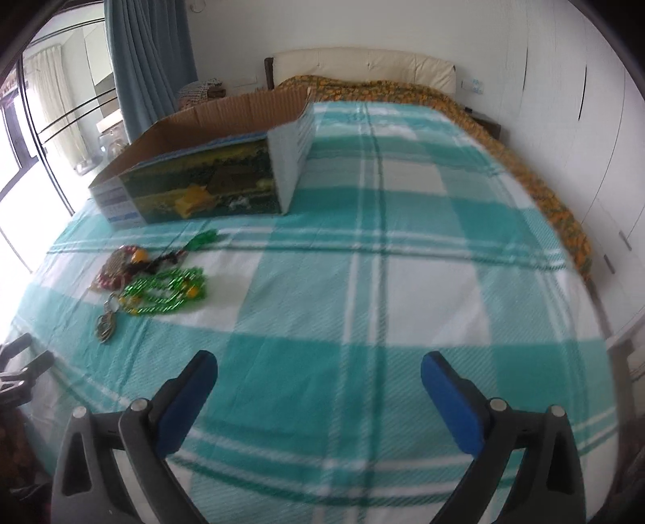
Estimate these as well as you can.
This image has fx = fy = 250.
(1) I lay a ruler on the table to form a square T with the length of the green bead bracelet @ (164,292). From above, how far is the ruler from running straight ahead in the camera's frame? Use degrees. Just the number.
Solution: 6
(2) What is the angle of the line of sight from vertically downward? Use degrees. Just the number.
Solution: 42
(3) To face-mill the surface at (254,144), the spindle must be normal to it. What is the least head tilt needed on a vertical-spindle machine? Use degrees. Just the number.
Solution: 90
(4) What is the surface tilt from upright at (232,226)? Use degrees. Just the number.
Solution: 90
